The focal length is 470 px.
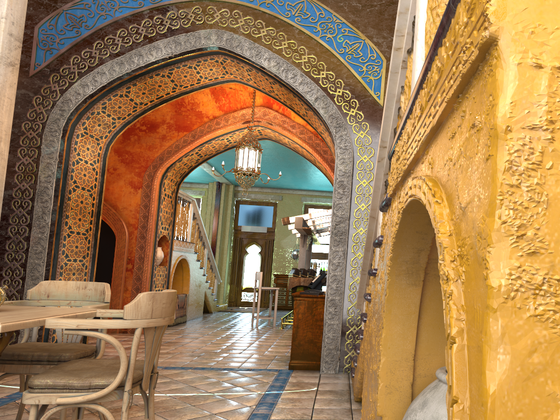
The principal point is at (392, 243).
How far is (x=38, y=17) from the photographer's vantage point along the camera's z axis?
6265 mm

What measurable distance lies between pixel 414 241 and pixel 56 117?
6.38 meters

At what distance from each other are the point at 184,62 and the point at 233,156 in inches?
248

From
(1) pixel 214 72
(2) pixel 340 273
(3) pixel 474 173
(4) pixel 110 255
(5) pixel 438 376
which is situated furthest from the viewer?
(4) pixel 110 255

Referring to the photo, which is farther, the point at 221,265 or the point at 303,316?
the point at 221,265

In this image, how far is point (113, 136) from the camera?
7.26m

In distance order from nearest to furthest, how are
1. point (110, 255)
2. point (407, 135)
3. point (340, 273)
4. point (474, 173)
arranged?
point (474, 173), point (407, 135), point (340, 273), point (110, 255)

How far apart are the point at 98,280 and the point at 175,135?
350cm

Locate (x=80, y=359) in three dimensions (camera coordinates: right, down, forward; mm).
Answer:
(-2121, 792, 3190)

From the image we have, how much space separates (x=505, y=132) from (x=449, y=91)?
0.33 meters

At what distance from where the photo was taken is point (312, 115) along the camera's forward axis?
6.98 meters

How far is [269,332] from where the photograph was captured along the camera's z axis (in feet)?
33.6

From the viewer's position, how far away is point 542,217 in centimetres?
77

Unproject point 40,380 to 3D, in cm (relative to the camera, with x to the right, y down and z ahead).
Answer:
(-196, 77, 262)

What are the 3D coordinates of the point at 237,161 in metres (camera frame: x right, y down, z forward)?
(-2.86, -1.51, 8.53)

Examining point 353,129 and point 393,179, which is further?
point 353,129

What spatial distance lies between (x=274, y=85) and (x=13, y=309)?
4835 millimetres

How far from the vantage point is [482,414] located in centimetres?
75

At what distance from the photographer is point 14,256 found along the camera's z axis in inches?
238

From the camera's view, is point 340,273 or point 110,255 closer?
point 340,273

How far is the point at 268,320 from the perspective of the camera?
38.6ft

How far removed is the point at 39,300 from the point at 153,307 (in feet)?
5.81

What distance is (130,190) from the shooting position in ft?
30.5
